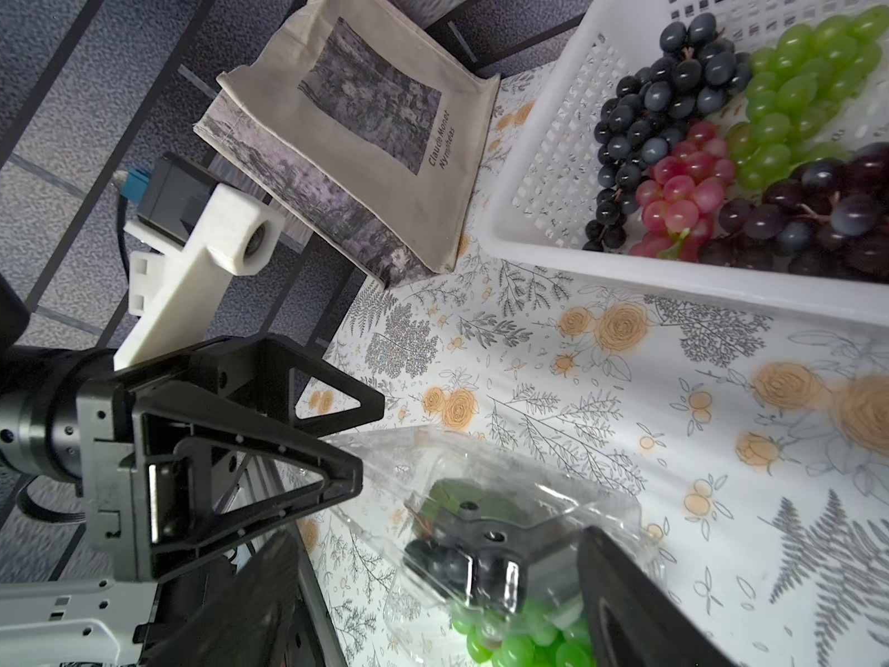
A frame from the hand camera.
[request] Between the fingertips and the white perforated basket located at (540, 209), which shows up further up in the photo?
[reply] the white perforated basket located at (540, 209)
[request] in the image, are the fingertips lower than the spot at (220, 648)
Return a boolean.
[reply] false
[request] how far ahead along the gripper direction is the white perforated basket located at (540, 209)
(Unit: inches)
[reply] 10.7
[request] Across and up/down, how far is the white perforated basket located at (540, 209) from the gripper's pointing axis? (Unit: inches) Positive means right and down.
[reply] [3.6, -1.4]
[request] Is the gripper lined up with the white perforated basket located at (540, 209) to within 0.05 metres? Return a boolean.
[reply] false
